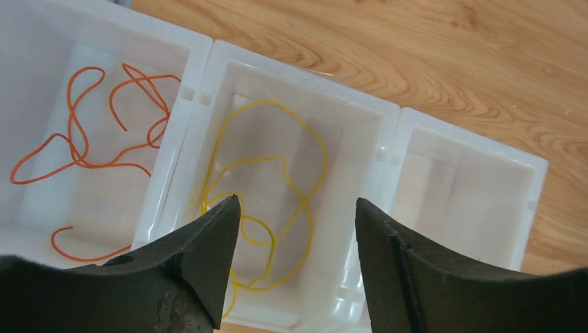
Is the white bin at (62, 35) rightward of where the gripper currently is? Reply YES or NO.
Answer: NO
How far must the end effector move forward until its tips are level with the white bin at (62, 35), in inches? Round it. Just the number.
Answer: 5
